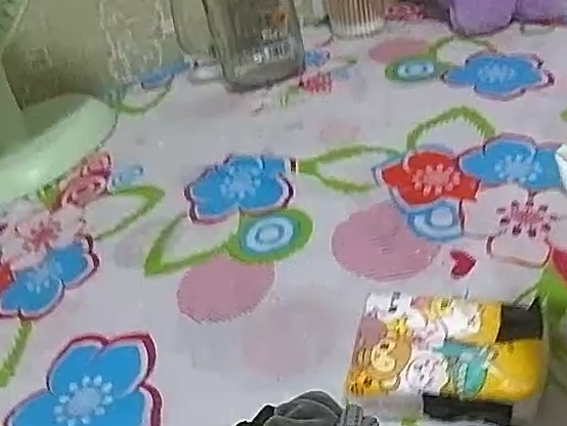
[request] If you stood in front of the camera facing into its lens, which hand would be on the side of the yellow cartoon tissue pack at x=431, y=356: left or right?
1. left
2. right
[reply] 1.
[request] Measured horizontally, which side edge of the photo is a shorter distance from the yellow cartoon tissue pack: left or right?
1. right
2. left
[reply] 1.
